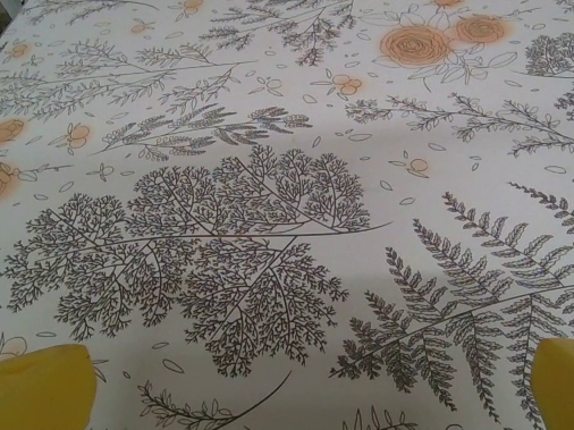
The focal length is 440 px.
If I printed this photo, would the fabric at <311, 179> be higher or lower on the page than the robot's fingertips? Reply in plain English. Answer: In the photo, the fabric at <311, 179> appears higher than the robot's fingertips.
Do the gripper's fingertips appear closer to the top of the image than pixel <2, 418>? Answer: Yes.
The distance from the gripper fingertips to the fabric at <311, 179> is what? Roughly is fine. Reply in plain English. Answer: Around 5 inches to the fabric at <311, 179>.
